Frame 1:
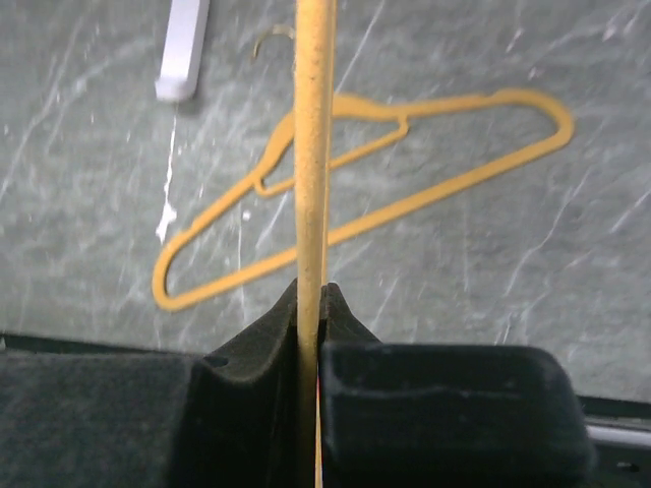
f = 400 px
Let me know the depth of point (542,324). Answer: ~33.9 cm
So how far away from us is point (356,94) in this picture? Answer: ~37.8 cm
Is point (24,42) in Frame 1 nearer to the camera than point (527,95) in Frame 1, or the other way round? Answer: point (527,95) in Frame 1
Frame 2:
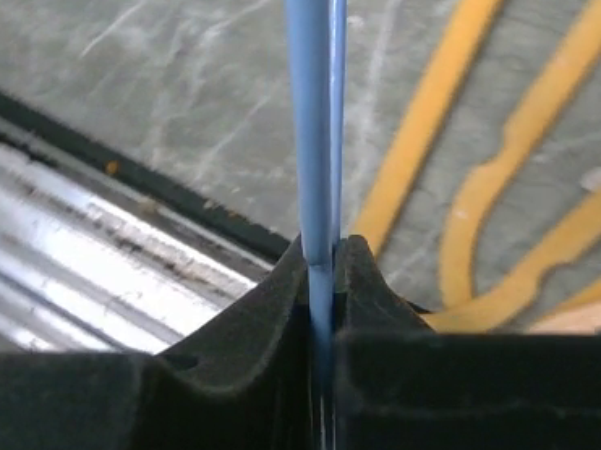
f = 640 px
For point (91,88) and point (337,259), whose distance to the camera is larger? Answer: point (91,88)
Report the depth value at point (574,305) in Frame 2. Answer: ~22.1 cm
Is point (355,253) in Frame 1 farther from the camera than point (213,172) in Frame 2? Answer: yes
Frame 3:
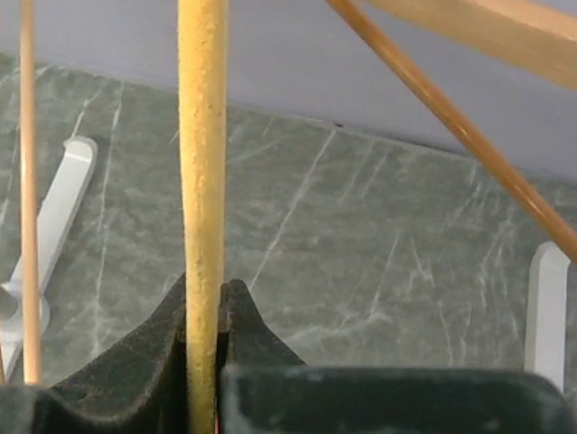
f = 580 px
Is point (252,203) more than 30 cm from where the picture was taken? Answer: yes
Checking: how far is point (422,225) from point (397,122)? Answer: ~11.5 cm
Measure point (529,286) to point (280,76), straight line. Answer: ~33.7 cm
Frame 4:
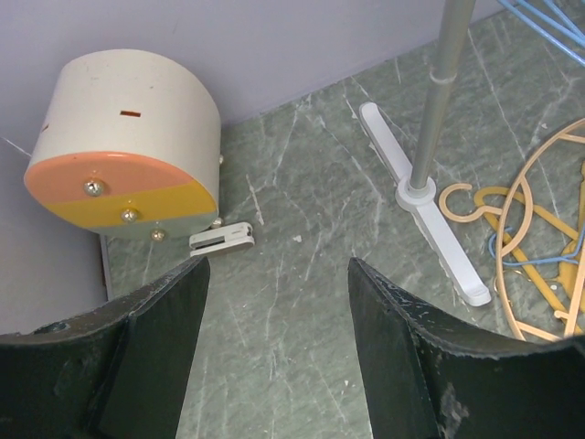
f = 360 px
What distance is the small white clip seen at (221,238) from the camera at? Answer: ~57.6 cm
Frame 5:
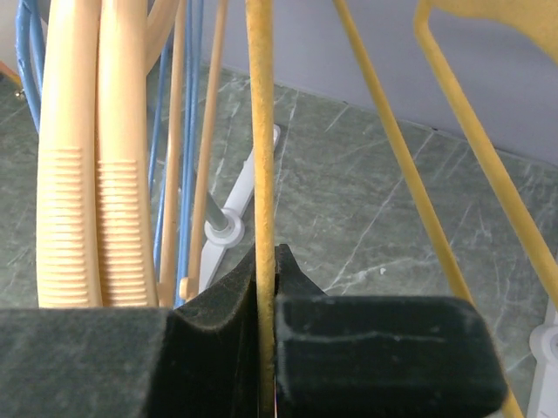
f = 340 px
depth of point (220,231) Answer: ~49.8 cm
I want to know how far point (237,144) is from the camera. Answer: ~58.4 cm
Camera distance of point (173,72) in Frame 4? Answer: ~47.0 cm
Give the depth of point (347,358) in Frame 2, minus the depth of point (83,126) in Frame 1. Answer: -37.7 cm
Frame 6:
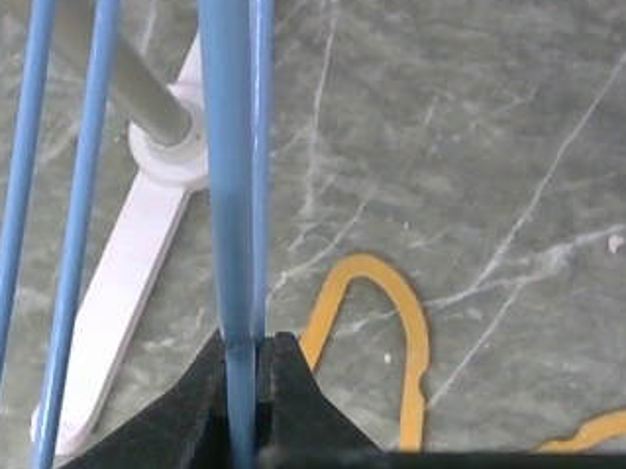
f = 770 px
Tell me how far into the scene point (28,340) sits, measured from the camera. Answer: ~44.3 cm
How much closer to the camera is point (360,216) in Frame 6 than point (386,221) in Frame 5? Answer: 9.5 cm
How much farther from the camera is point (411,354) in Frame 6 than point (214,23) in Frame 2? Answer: 17.7 cm
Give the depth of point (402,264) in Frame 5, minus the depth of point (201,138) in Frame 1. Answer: 12.2 cm
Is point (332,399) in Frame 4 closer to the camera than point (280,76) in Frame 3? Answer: yes
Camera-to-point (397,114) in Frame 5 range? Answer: ~58.6 cm
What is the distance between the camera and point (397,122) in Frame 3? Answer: ~64.2 cm
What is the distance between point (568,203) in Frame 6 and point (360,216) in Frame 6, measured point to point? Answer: ~11.6 cm
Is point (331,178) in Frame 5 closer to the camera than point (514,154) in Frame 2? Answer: no
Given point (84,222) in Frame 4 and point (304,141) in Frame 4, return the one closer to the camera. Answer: point (84,222) in Frame 4
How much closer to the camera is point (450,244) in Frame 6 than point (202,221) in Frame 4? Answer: 11.2 cm
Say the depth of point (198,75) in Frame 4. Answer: ~58.2 cm
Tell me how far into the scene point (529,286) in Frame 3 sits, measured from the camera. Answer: ~61.6 cm
